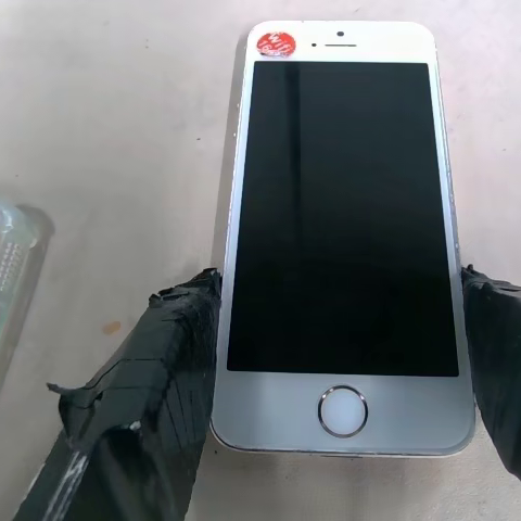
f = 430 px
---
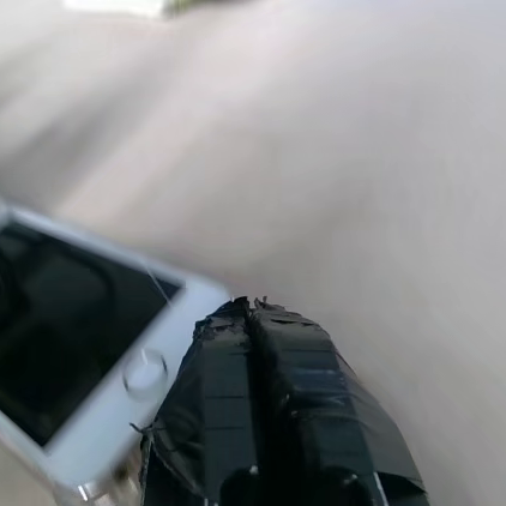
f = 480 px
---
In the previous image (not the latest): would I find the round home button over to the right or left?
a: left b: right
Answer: b
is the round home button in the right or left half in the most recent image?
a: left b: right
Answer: a
